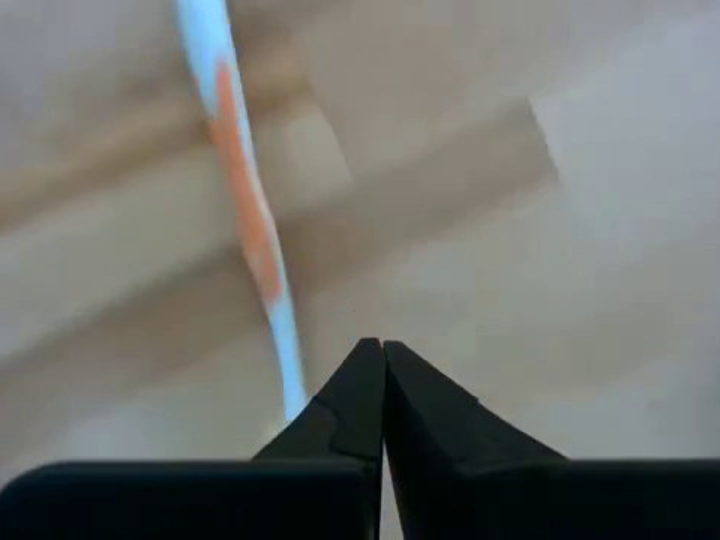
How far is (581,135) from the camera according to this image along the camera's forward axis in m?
0.14

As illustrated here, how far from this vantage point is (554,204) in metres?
0.14

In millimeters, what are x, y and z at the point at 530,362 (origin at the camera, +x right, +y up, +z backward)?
(49, -27, -142)

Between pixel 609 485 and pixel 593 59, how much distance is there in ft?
0.42

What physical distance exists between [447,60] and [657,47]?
0.06 meters

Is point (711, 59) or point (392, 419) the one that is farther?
point (711, 59)

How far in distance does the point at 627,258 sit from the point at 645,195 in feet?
0.06

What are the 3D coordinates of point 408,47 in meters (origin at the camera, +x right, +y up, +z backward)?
(0.012, 0.057, -0.125)

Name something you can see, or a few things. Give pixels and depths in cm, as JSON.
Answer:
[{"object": "orange-and-white toothbrush", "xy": [245, 210], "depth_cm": 12.4}]

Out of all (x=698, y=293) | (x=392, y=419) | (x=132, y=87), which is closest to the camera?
(x=392, y=419)

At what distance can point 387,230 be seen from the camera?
13.1 centimetres

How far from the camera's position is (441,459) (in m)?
0.06

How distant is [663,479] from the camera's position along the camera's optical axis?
0.04 meters

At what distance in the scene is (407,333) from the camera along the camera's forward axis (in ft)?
0.44

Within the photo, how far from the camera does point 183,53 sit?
116mm

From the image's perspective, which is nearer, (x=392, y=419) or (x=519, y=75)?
(x=392, y=419)

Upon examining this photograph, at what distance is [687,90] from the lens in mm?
138

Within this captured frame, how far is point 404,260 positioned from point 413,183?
20mm
